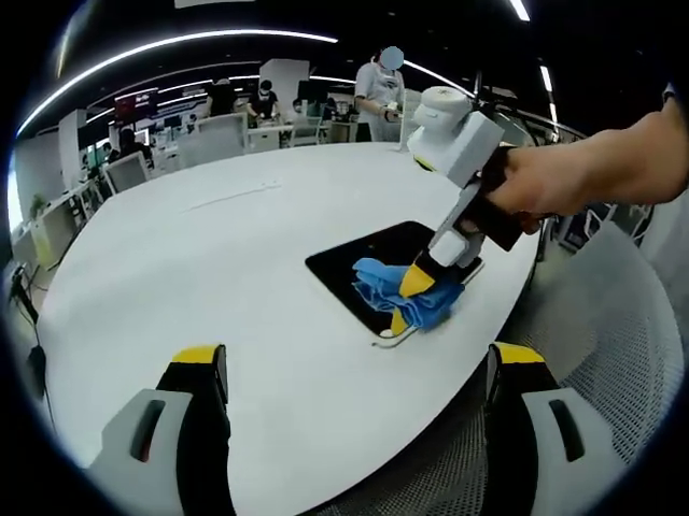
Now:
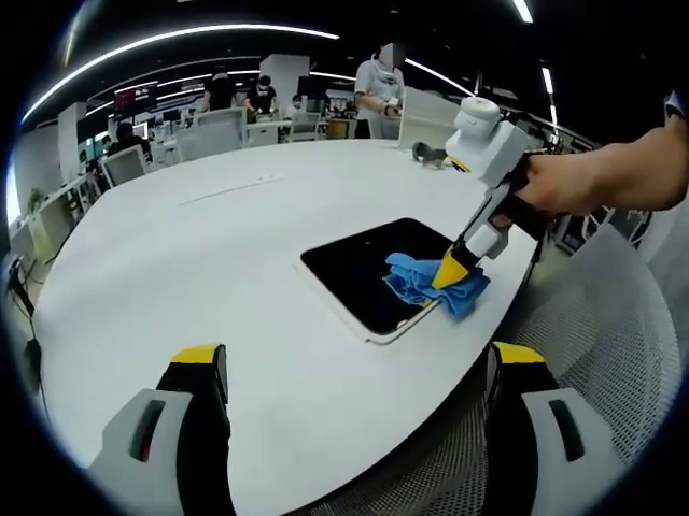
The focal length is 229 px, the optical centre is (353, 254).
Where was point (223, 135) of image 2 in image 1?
[224, 141]
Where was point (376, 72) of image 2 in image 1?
[375, 75]
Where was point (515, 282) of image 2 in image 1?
[516, 282]
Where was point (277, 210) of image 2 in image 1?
[280, 215]
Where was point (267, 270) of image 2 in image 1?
[271, 275]
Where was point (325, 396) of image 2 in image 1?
[330, 399]
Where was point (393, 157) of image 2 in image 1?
[394, 160]
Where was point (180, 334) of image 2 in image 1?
[185, 340]
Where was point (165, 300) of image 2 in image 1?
[169, 306]
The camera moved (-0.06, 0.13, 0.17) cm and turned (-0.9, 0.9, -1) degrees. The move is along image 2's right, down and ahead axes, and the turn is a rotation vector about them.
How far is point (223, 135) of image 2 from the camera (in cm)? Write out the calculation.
In image 1: (224, 141)
Lens distortion: too large to triangulate
Depth by eye ≈ 113.8 cm
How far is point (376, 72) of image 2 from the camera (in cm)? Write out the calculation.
In image 1: (375, 75)
Lens distortion: too large to triangulate
Depth by eye ≈ 129.7 cm
